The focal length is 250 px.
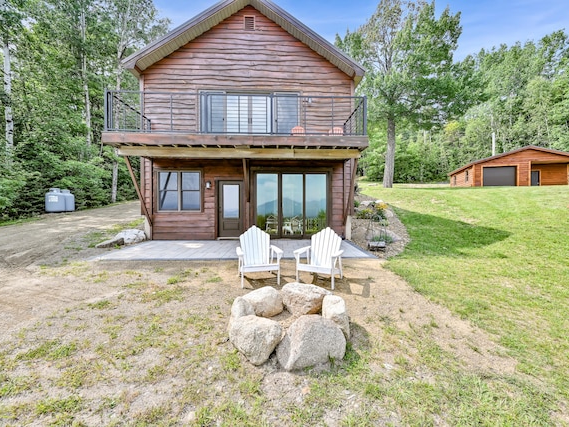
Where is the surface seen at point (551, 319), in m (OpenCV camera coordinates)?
(3.50, 1.39, 3.13)

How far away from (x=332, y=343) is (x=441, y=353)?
1165 millimetres

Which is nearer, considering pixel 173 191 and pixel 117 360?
pixel 117 360

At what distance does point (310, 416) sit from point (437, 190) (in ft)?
51.7

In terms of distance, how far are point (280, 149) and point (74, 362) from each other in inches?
212

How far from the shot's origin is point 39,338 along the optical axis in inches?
114

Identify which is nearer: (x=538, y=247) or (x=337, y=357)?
(x=337, y=357)

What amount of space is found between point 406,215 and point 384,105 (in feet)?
33.5

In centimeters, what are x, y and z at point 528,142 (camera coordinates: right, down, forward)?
(2722, -791, 2676)

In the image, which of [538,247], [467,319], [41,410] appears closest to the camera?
[41,410]

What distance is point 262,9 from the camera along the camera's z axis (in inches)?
306

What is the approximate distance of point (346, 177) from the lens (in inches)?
321

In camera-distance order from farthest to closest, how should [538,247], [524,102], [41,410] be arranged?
[524,102] > [538,247] > [41,410]

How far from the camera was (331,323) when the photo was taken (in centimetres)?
259

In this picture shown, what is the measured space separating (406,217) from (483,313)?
21.4 ft

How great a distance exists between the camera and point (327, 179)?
7.98 m

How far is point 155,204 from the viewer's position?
8.14m

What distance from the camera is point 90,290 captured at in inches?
166

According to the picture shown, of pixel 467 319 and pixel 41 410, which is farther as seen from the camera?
pixel 467 319

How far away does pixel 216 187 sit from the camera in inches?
320

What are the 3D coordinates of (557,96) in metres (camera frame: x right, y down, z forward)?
(28.34, -12.13, 24.77)

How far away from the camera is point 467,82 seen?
1559 cm

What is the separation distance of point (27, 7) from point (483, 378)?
20785 mm
